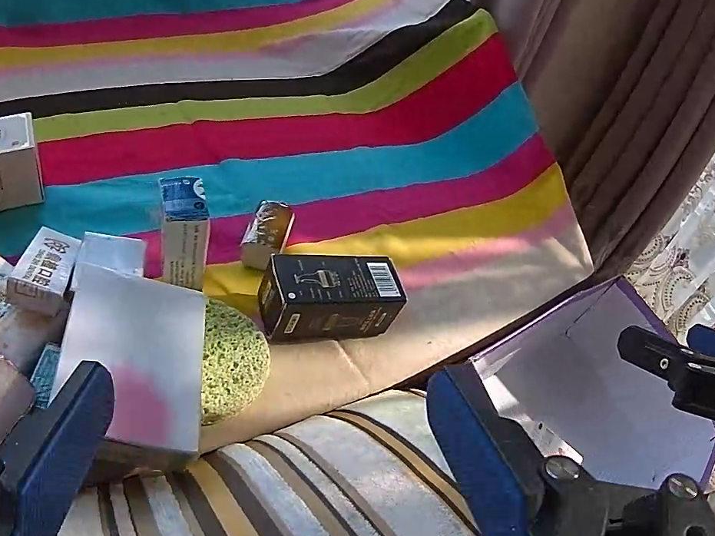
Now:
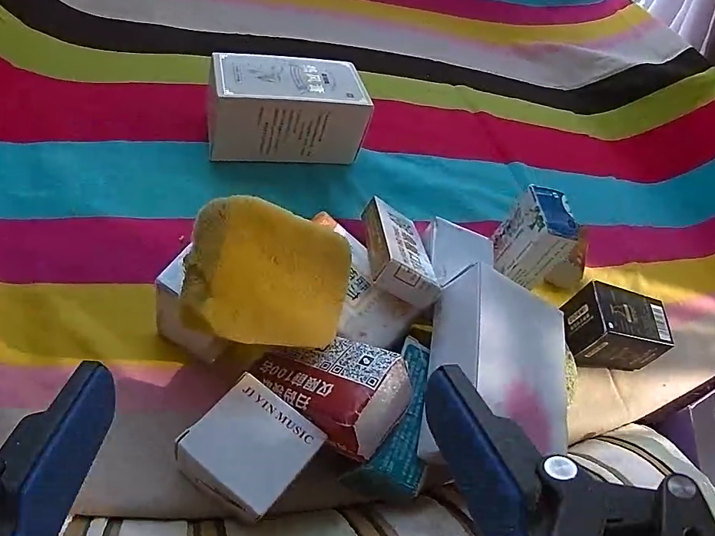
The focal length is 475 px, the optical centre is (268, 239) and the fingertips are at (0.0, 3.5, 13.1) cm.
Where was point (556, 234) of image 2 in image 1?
[179, 220]
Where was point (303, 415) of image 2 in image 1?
out of view
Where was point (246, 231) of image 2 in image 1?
out of view
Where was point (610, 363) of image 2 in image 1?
[333, 334]
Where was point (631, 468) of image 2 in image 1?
[329, 441]
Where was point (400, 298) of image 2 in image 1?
[32, 310]
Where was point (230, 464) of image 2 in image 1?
out of view
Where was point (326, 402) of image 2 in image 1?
out of view
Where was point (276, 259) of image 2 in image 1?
out of view
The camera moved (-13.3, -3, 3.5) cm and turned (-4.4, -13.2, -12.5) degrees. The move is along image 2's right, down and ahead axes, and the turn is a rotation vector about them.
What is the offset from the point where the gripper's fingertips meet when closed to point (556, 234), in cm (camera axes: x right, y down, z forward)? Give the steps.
Match in image 1: (179, 220)
Lens distortion: too large to triangulate
Estimated depth ~ 21.2 cm
Right of the camera ~ 14.8 cm
Down from the camera ~ -0.3 cm
From the fingertips = (right, down, depth) - fingertips = (14.8, -0.3, 21.2) - (0.0, 3.5, 13.1) = (14.8, -3.8, 8.1) cm
Would the fingertips close on that exact spot? no
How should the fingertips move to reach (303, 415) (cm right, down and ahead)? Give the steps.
Match in image 1: out of view, so can't triangulate
Estimated depth ~ 17.0 cm
Right of the camera ~ 1.3 cm
Down from the camera ~ 6.6 cm
From the fingertips = (right, down, depth) - fingertips = (1.3, 6.6, 17.0) - (0.0, 3.5, 13.1) = (1.3, 3.1, 3.9) cm
Would the fingertips close on that exact spot? no
